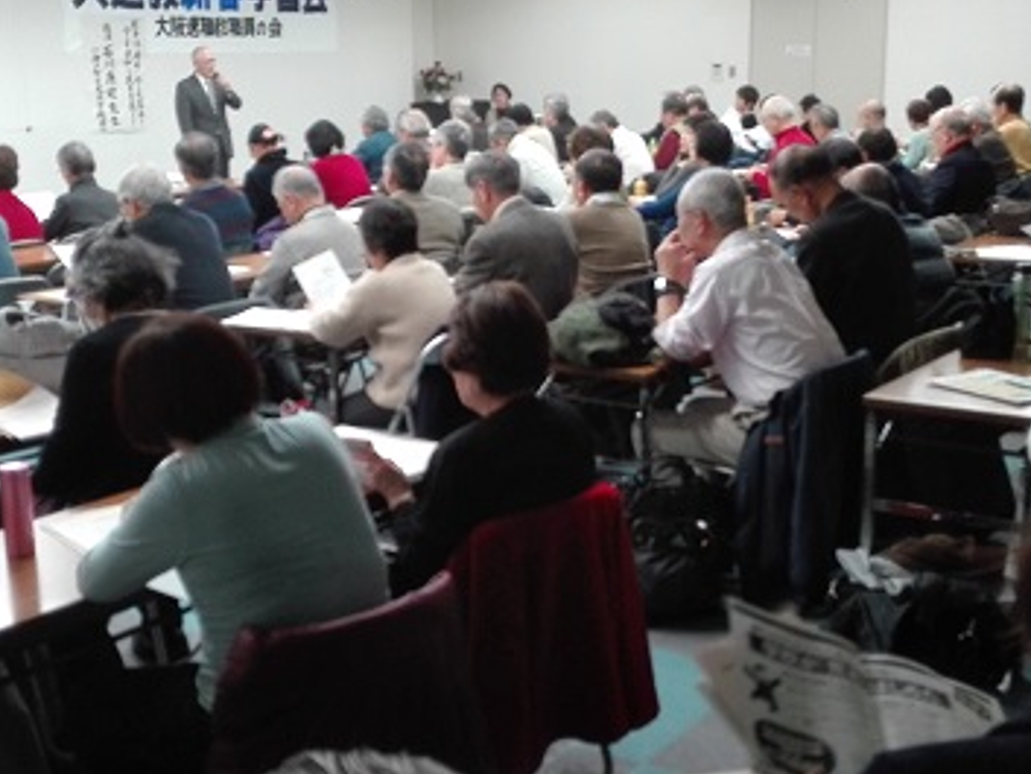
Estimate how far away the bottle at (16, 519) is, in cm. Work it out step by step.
Endpoints: (13, 463), (21, 561)
Real span: about 18.8 cm
Span in the image = sqrt((21 - 13)^2 + (561 - 463)^2) = 98 px
Focal length: about 1300 px
Distance from the camera = focal length * real span / span in the image = 1300 * 18.8 / 98 = 249.4 cm
